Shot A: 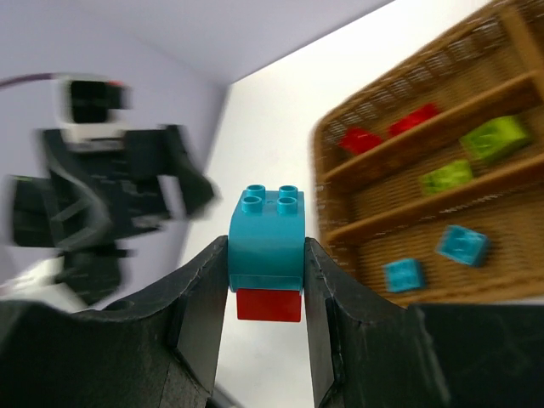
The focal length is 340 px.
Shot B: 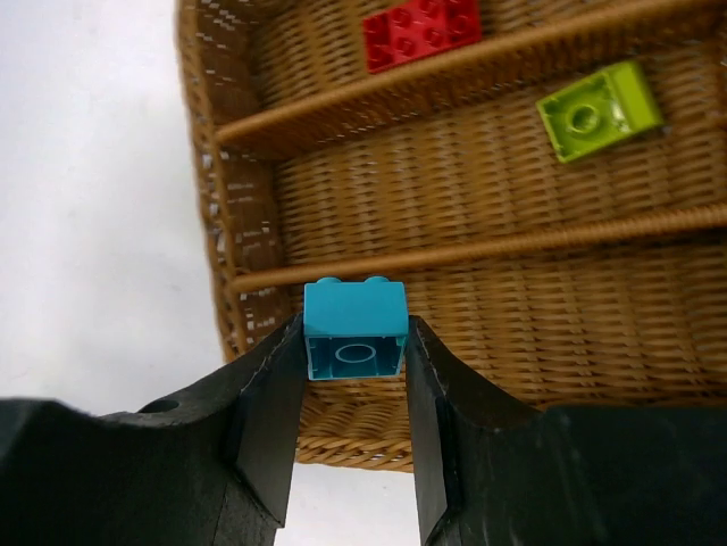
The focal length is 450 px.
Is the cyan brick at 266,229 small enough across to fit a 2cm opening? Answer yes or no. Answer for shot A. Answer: no
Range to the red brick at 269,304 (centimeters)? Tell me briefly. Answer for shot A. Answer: Somewhere near 15.4cm.
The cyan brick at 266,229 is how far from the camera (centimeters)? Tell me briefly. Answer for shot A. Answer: 14.3cm, roughly.
